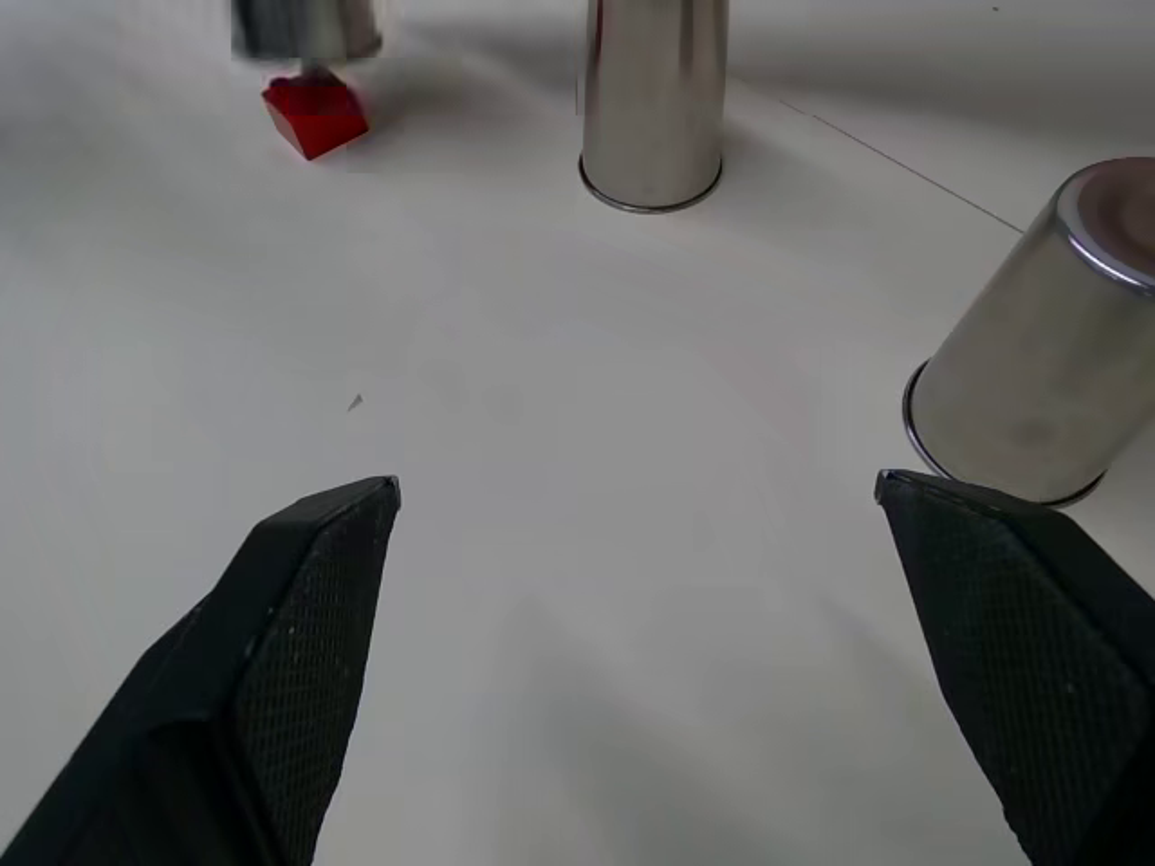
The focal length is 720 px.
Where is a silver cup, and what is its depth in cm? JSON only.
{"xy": [656, 53], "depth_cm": 24.6}
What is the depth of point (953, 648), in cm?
8.3
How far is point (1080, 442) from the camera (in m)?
0.193
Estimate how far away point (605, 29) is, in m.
0.244
